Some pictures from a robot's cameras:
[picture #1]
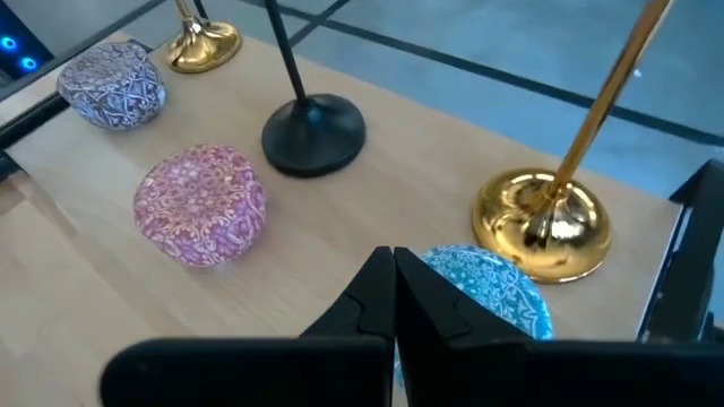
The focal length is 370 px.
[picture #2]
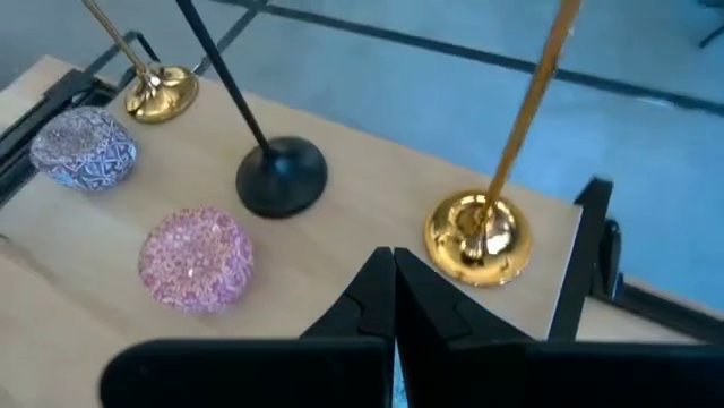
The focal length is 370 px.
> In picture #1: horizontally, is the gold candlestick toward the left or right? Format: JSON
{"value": "left"}
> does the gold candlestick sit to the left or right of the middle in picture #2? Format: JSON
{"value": "right"}
